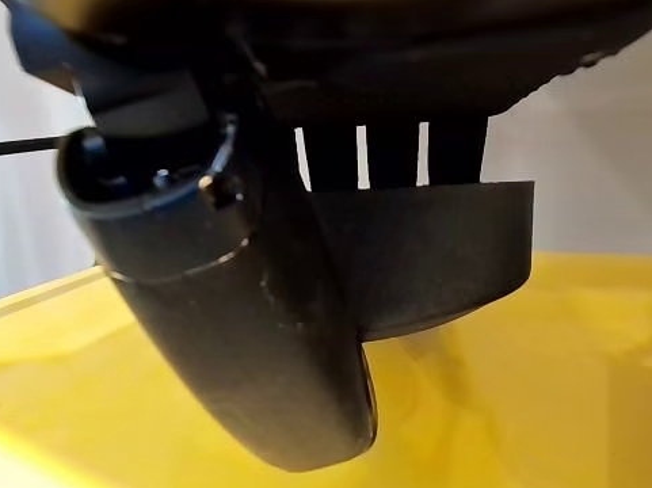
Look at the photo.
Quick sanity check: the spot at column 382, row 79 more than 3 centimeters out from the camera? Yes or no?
Yes
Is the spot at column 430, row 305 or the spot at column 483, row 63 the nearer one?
The spot at column 483, row 63
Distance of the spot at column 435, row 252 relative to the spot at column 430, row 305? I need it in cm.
1.2 centimeters
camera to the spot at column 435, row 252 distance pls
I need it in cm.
8.9 centimeters
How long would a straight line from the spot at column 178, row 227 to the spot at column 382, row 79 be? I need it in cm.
3.8 centimeters
